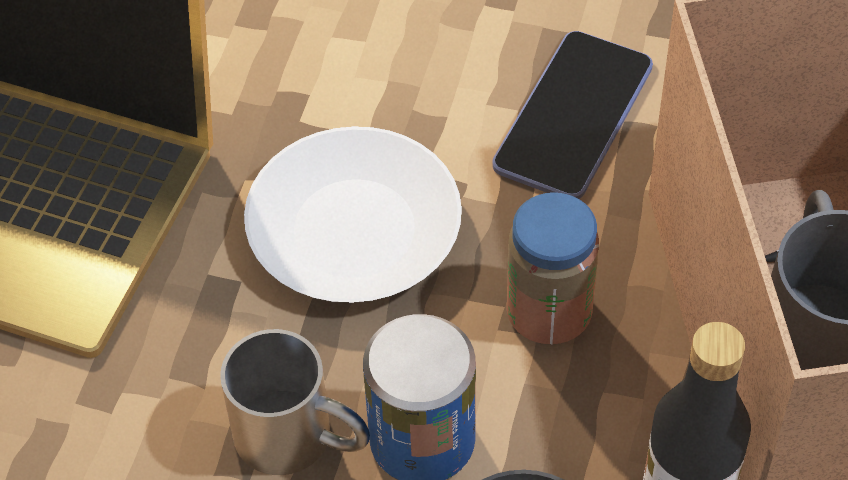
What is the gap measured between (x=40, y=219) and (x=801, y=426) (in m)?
0.60

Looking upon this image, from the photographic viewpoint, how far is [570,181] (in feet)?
4.62

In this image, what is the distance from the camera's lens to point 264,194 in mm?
1392

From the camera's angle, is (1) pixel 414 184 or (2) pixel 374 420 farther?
(1) pixel 414 184

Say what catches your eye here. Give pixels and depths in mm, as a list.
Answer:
- mug (815, 283): 1264 mm
- phone (573, 115): 1445 mm

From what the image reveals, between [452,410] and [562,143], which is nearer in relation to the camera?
[452,410]

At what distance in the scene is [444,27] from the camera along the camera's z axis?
1.51m

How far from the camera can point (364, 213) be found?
1.40 meters

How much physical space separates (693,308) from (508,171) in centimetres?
19.6

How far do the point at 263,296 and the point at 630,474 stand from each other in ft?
0.99

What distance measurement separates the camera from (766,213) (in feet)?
4.57

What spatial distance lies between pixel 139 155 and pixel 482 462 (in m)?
0.37

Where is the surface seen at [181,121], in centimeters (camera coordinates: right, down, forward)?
(-18.7, -9.1, 141.7)

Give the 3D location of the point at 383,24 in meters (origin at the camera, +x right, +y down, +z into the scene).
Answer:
(-0.033, -0.178, 1.515)

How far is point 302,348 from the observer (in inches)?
49.25

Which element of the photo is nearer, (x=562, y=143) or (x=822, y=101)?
(x=822, y=101)

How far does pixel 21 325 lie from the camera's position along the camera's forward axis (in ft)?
4.39

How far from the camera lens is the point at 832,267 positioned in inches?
49.01
